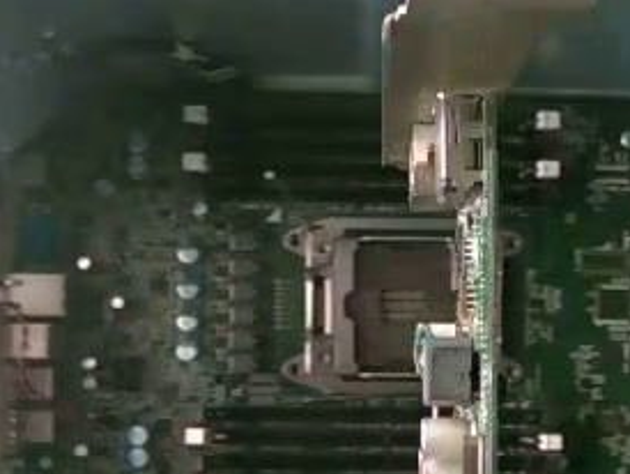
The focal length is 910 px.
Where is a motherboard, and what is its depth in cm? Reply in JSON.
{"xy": [228, 277], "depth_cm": 39.1}
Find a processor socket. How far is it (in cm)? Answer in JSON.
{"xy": [378, 272], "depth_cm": 39.1}
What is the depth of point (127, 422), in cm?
38.9
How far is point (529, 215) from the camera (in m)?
0.395
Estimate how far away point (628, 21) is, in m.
0.308
